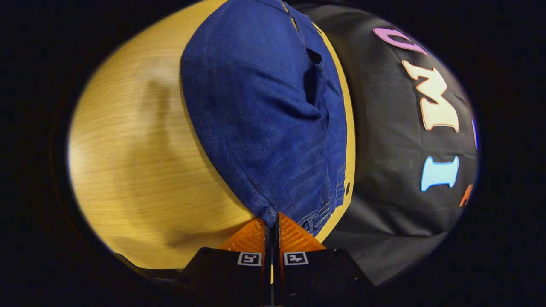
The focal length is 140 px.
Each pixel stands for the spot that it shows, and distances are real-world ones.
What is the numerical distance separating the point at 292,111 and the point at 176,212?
0.578 feet

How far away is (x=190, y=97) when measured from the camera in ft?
0.269

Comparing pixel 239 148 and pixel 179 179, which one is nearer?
pixel 179 179

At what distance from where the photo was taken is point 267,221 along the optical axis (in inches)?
4.68

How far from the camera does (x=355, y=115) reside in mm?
532

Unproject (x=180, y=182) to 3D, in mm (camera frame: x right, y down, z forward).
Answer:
(-67, 21, 80)

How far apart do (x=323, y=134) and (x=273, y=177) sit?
0.468ft

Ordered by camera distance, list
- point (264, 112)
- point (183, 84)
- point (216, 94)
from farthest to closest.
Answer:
point (264, 112) → point (216, 94) → point (183, 84)

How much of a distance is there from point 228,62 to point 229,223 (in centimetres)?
17.3

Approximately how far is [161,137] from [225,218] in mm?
91

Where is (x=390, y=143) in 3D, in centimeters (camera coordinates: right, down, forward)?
(50.2, -6.3, 42.8)

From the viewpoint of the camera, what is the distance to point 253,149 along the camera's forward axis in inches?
5.04

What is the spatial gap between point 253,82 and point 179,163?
0.366 ft

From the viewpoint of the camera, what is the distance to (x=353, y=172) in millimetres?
562

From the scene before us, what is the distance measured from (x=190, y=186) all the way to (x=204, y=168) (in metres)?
0.020

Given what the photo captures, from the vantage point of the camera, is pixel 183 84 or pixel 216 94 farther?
pixel 216 94

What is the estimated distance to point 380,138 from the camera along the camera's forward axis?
460 millimetres

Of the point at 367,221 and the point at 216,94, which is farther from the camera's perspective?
the point at 367,221

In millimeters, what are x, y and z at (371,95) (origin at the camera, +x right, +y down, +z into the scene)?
(441, -314, 436)

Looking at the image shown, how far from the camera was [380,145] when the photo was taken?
46.7cm

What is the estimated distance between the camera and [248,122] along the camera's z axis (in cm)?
12.3

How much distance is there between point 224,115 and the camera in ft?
0.348

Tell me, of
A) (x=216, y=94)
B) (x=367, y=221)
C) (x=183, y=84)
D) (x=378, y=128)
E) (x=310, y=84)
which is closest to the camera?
(x=183, y=84)
